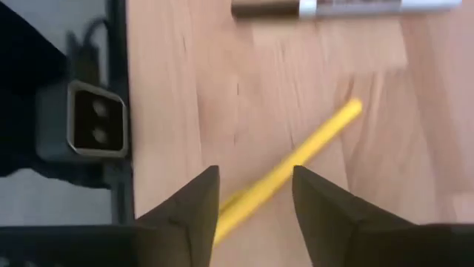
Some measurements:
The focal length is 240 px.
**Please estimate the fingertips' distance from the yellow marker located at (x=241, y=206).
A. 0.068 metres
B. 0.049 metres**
B

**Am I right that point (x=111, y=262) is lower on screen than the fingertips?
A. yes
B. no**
A

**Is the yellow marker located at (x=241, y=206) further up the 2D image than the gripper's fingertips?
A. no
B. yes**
A

